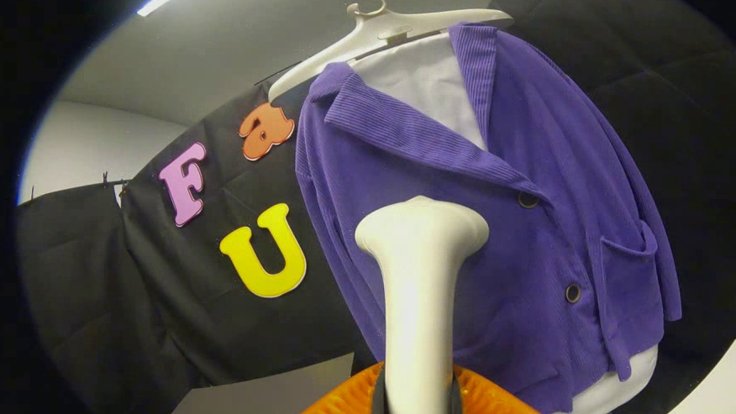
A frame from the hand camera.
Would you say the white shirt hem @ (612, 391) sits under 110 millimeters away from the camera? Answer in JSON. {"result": false}
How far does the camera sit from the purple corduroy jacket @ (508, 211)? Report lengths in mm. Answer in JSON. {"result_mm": 247}
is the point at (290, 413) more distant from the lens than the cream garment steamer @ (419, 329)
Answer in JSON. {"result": true}
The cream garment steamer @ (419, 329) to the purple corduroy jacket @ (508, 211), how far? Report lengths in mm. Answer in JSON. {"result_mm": 189}
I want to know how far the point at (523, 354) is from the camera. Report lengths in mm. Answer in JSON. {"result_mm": 229}
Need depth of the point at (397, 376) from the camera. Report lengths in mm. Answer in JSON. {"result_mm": 98}
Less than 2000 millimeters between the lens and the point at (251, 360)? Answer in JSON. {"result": true}
